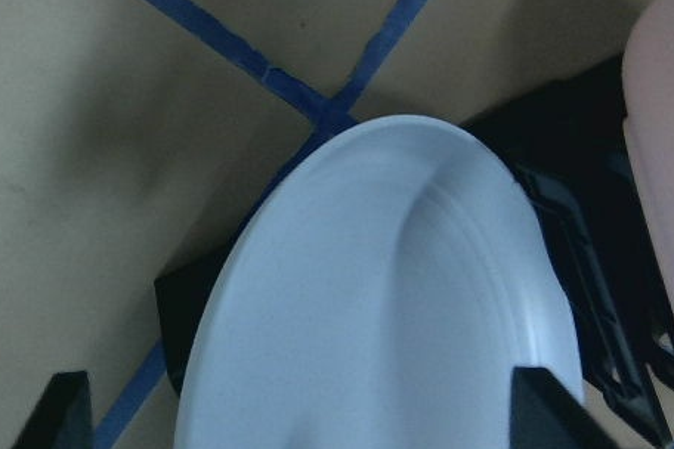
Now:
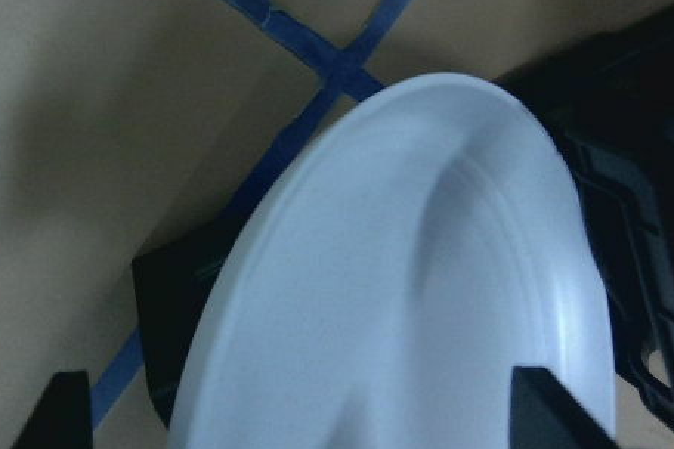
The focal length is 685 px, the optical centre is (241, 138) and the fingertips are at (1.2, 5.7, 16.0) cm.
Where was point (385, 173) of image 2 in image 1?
[360, 198]
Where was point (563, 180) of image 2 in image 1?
[524, 207]
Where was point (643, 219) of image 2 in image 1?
[581, 234]
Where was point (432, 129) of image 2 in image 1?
[402, 162]
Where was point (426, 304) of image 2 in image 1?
[404, 314]
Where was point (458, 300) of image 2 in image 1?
[434, 310]
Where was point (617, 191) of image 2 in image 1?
[557, 210]
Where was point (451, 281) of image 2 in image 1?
[426, 294]
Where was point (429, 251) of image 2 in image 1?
[405, 267]
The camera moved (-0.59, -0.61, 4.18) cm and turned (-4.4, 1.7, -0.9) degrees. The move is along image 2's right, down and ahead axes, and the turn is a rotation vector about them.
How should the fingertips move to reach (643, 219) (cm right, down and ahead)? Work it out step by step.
In image 1: (581, 234)
Lens distortion: small
With the camera's turn undone = (581, 234) rotated by (4.4, -1.7, 0.9) degrees = (552, 185)
Parallax in x = 552 - 643 = -91 px
Pixels from centre = 552 - 241 = 311 px
Depth = (focal length × move right - pixels from centre × move ahead) / parallax = (685 × (-0.59) - 311 × 4.18) / (-91) = (-404.15 - 1299.98) / (-91) = -1704.13 / (-91) = 18.7 cm
Right of the camera = (x - centre x) × depth / focal length = (643 - 241) × 18.7 / 685 = 11.0 cm
Down from the camera = (y - centre y) × depth / focal length = (219 - 138) × 18.7 / 685 = 2.2 cm
Offset = (right, down, depth) - fingertips = (11.0, 2.2, 18.7) - (1.2, 5.7, 16.0) = (9.8, -3.5, 2.7) cm
Is that point where the fingertips would close? no
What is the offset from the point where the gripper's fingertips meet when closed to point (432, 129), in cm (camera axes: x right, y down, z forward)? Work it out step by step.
In image 1: (402, 162)
Lens distortion: small
With the camera's turn undone = (402, 162) rotated by (4.4, -1.7, 0.9) degrees = (381, 112)
Parallax in x = 381 - 432 = -51 px
Pixels from centre = 381 - 241 = 140 px
Depth = (focal length × move right - pixels from centre × move ahead) / parallax = (685 × (-0.59) - 140 × 4.18) / (-51) = (-404.15 - 585.2) / (-51) = -989.35 / (-51) = 19.4 cm
Right of the camera = (x - centre x) × depth / focal length = (432 - 241) × 19.4 / 685 = 5.4 cm
Down from the camera = (y - centre y) × depth / focal length = (129 - 138) × 19.4 / 685 = -0.3 cm
Offset = (right, down, depth) - fingertips = (5.4, -0.3, 19.4) - (1.2, 5.7, 16.0) = (4.2, -6.0, 3.4) cm
Is that point where the fingertips would close? no
